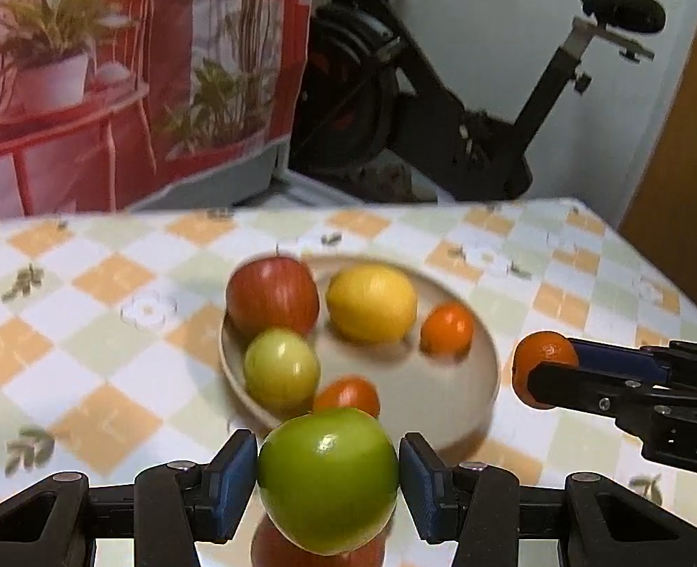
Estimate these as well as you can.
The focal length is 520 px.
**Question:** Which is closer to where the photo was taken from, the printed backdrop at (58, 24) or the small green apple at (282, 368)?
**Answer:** The small green apple

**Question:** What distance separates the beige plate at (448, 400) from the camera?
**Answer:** Around 355 millimeters

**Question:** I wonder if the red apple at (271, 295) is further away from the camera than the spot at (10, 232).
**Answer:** No

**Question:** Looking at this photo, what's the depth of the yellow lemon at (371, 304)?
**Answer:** Around 357 millimeters

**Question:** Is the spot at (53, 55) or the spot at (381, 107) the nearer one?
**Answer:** The spot at (53, 55)

